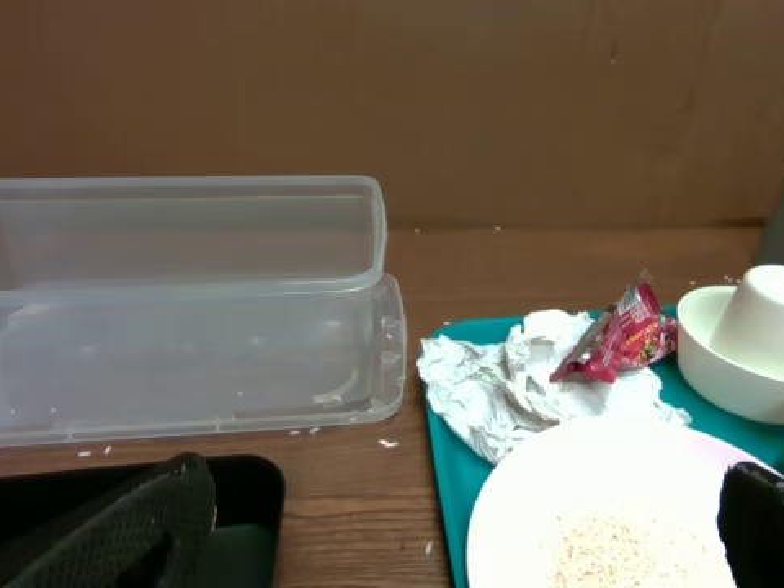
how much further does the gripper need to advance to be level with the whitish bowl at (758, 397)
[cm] 19.7 cm
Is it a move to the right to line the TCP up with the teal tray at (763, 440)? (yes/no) yes
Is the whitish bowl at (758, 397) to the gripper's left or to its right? right
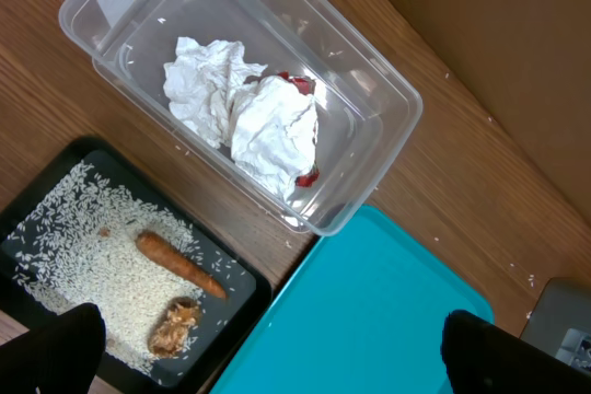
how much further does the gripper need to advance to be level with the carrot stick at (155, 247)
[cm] 25.0 cm
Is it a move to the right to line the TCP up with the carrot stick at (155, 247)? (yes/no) no
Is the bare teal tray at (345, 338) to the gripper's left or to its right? right
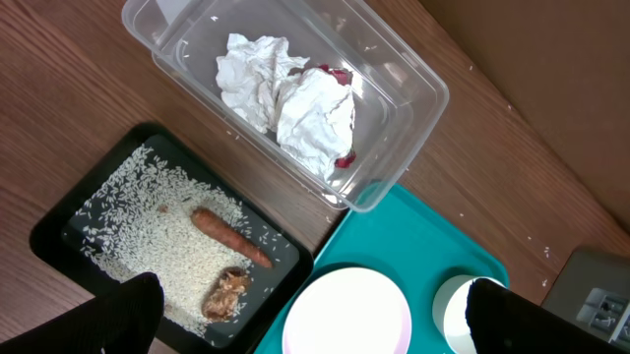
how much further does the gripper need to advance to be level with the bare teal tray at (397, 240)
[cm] 31.4 cm
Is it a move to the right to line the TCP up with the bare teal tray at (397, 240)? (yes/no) yes
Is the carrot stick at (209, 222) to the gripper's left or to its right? left
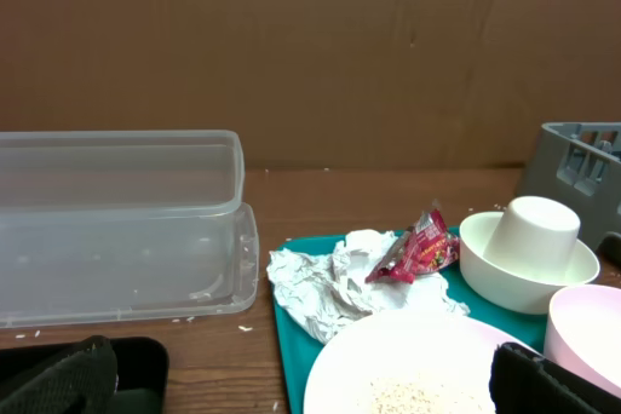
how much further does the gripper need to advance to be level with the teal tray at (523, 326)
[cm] 19.3 cm
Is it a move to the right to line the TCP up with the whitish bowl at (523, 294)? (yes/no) yes
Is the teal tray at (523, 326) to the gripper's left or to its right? right
